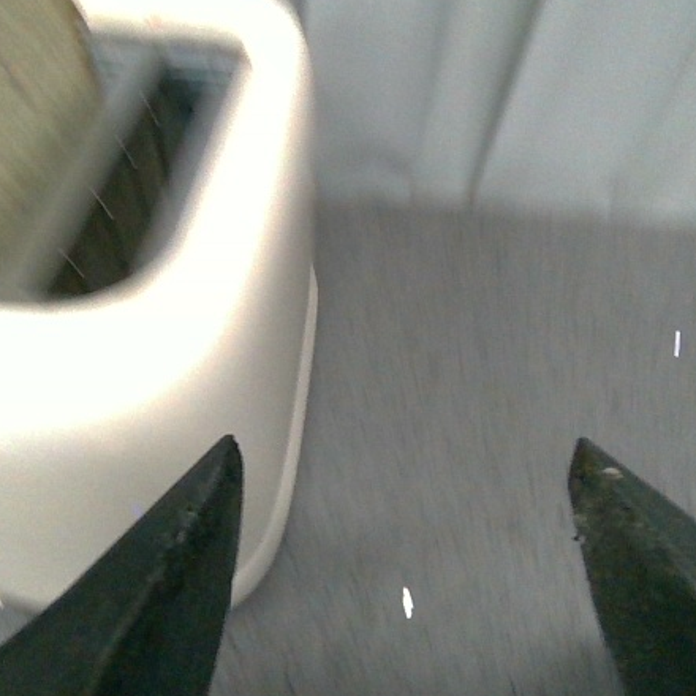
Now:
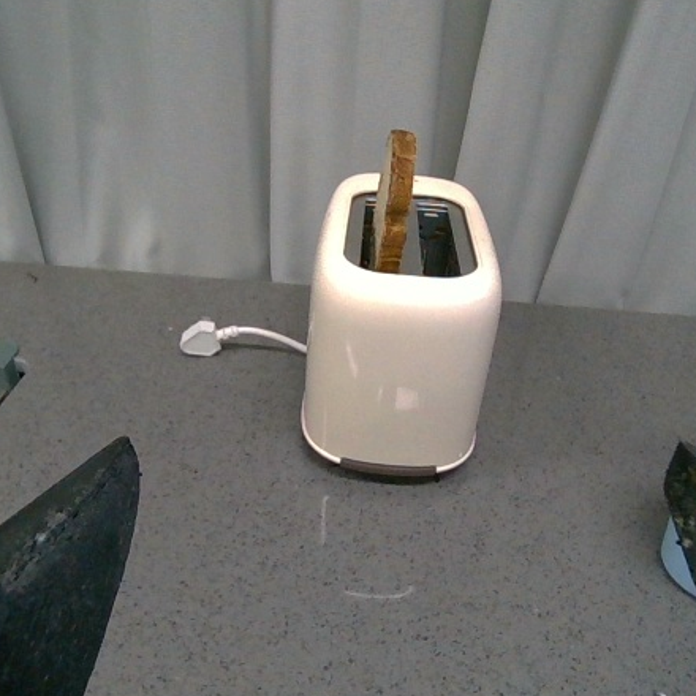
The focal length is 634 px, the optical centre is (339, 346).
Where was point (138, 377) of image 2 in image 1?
out of view
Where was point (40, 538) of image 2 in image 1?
on the gripper
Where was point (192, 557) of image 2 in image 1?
out of view
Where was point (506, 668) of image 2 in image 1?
out of view
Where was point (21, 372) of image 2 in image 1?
out of view
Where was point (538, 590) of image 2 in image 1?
out of view
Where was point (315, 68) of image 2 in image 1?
out of view
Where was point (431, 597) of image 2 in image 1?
out of view
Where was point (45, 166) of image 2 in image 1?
out of view
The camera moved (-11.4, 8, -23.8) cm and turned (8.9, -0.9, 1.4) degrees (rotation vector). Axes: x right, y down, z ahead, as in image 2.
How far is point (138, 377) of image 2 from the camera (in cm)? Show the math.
Match in image 1: out of view, so can't triangulate
Estimated depth ≈ 57.1 cm
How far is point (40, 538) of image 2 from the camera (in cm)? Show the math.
Match in image 1: it moves with the camera, so can't triangulate
Estimated depth ≈ 7.4 cm
